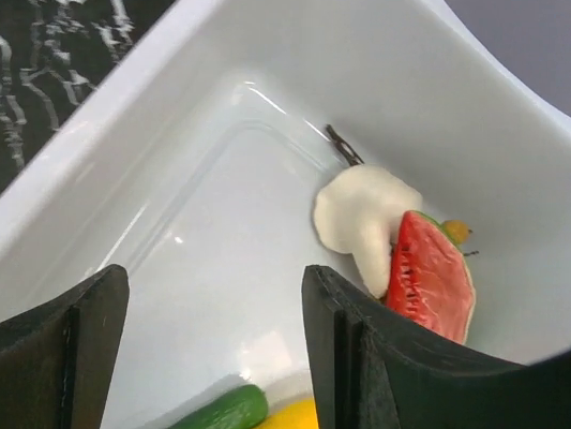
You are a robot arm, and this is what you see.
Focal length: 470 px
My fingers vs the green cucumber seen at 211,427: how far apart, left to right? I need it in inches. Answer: left by 0.4 in
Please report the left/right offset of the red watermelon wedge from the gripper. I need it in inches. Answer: right by 5.8 in
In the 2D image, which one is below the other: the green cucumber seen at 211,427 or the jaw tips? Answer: the green cucumber seen at 211,427
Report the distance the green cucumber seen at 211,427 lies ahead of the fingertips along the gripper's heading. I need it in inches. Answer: 0.3 in
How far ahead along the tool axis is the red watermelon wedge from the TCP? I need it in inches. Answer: 3.6 in
